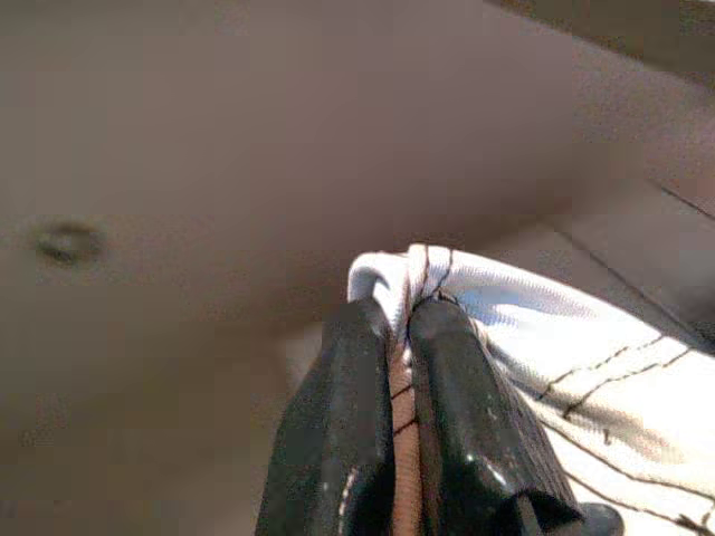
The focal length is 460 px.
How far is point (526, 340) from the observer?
10.6 centimetres

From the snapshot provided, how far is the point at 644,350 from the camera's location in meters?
0.096

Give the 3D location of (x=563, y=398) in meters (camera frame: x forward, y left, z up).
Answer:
(0.098, -0.043, -0.028)

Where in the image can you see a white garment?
(559,335)

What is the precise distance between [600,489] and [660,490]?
0.76 inches

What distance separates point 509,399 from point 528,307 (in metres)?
0.044

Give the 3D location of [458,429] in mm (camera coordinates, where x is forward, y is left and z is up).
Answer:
(61, -13, -22)

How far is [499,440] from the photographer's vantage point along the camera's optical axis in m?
0.060

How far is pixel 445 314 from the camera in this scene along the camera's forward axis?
0.286 ft

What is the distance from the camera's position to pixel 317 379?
69 mm

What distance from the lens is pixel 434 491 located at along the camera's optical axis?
63 millimetres

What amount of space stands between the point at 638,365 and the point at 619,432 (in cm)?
1.6

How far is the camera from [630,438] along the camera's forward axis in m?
0.087

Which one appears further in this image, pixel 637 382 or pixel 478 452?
pixel 637 382

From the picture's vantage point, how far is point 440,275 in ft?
0.331

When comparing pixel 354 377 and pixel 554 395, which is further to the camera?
pixel 554 395

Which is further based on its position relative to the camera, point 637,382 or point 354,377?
point 637,382

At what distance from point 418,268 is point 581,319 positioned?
0.041 metres
